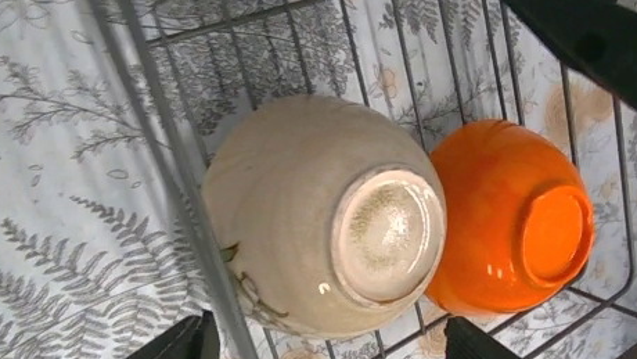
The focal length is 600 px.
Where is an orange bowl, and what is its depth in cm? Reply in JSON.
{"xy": [510, 233], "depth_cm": 29.8}
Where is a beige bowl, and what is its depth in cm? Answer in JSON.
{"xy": [321, 233], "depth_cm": 22.9}
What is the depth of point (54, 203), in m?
0.26
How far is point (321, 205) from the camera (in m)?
0.23
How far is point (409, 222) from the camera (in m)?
0.25
